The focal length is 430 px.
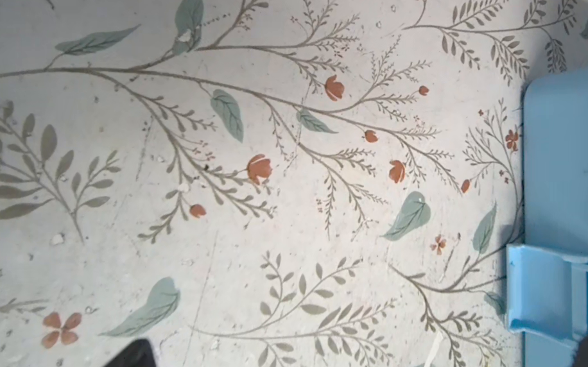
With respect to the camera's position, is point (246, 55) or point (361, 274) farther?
point (361, 274)

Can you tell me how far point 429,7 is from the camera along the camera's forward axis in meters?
0.24

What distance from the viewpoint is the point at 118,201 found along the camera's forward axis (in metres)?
0.18

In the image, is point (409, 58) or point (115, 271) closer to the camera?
point (115, 271)

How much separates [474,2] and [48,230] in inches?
9.67

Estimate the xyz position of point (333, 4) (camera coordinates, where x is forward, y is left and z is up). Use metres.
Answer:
(0.212, -0.021, 0.086)

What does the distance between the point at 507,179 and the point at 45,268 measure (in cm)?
24.5

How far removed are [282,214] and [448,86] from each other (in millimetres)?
123

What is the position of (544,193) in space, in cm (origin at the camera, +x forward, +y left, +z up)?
(25.6, -15.9, -0.7)

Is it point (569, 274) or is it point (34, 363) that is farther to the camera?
point (569, 274)

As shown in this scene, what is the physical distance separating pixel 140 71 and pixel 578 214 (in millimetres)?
239

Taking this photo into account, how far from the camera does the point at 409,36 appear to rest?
23.1cm

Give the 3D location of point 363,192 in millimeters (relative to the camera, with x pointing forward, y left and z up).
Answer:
(225, -37, -4)

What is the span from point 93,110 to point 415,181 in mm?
158

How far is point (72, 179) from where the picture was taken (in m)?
0.18

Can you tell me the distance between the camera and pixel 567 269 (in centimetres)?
23.6

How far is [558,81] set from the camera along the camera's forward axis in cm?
24.6

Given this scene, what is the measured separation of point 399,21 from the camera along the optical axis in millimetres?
228

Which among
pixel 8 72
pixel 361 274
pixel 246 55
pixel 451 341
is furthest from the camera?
pixel 451 341

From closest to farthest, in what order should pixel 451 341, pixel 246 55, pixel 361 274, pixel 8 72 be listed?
pixel 8 72 < pixel 246 55 < pixel 361 274 < pixel 451 341

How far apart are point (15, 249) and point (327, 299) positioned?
0.13 m

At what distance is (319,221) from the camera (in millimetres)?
217

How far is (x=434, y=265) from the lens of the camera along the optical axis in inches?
9.69
